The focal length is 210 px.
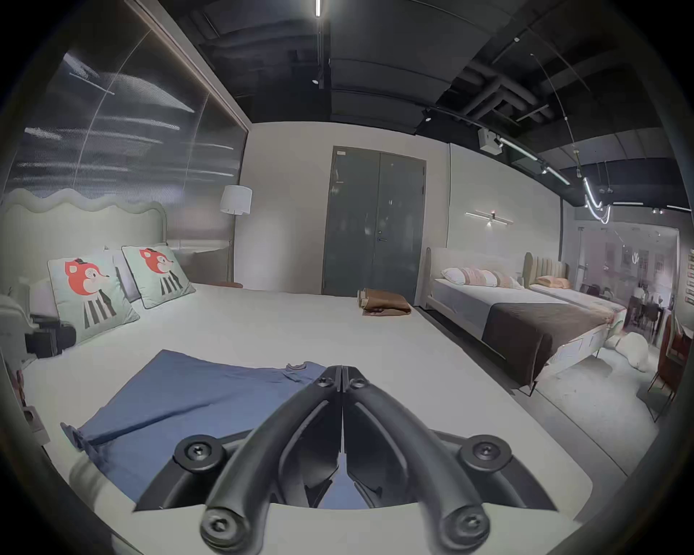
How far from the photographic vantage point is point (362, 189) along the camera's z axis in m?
2.787

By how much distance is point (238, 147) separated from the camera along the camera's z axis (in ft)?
7.823

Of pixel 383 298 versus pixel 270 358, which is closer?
pixel 270 358

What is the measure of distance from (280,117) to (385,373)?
3626mm

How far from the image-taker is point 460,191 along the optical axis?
284.6cm

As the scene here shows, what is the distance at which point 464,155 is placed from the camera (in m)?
2.732

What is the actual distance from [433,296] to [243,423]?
111.60 inches

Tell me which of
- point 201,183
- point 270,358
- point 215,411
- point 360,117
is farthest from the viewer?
point 360,117

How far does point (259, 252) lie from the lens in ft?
9.261

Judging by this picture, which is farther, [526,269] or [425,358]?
[526,269]

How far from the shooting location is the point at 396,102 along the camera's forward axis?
1945mm

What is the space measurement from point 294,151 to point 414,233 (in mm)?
2188

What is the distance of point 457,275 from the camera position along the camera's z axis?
2533 mm

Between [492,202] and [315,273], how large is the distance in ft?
10.824

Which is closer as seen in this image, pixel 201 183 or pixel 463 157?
pixel 201 183

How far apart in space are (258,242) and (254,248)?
0.105 metres

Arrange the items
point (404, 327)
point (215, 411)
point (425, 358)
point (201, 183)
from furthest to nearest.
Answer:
point (201, 183) > point (404, 327) > point (425, 358) > point (215, 411)

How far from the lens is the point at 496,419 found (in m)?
0.333

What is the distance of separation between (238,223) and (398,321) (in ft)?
9.039

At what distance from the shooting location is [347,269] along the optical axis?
2983 mm

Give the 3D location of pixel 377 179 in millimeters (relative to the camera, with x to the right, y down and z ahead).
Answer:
(451, -1462, 2771)

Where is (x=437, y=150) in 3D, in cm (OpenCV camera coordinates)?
(147.1, -209.3, 271.7)

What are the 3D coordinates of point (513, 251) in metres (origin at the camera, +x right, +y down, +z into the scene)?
(3.144, -0.514, 3.053)
